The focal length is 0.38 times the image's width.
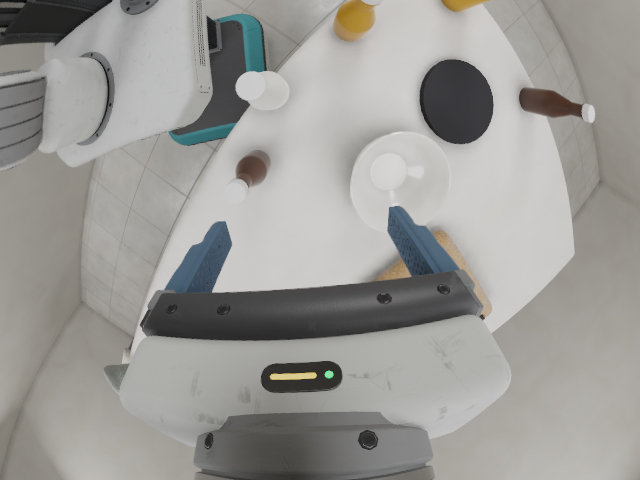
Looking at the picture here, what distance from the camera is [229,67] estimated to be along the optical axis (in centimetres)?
65.7

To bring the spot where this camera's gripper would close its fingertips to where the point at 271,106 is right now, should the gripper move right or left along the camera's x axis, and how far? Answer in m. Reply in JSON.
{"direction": "left", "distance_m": 0.061}

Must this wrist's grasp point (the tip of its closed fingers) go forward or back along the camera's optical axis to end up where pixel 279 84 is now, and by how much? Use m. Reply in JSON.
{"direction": "forward", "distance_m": 0.118}

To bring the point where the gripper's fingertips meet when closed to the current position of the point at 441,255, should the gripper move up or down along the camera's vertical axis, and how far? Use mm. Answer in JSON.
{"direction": "down", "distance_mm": 17}

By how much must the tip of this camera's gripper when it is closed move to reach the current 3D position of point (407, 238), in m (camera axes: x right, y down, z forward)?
(0.057, 0.009, -0.035)

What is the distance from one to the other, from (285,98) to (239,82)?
0.420ft

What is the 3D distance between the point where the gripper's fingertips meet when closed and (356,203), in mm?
246

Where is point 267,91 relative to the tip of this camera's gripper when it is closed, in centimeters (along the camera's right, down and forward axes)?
(-5.5, -17.0, 8.7)

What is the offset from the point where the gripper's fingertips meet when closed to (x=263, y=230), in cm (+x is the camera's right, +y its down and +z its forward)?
(-11.1, -1.0, 34.0)

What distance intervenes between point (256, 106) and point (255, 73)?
9.8 centimetres

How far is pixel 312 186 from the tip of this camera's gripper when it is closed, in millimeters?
309

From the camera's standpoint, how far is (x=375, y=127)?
0.40m

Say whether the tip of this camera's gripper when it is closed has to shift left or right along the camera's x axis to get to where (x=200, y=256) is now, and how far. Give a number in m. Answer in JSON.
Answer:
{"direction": "left", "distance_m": 0.057}

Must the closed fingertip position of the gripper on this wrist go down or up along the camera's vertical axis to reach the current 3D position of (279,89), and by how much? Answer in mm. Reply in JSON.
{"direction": "up", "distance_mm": 196}

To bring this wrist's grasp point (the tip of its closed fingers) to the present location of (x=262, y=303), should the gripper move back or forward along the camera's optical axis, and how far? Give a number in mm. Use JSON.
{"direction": "back", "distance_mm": 91}

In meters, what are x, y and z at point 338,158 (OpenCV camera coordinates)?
(0.034, -0.151, 0.431)

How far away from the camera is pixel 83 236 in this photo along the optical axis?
124.2 cm

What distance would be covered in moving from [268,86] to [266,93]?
22mm

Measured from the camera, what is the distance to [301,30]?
79.0 centimetres

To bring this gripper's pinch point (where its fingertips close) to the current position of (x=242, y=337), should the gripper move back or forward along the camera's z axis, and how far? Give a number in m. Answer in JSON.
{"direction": "back", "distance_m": 0.101}
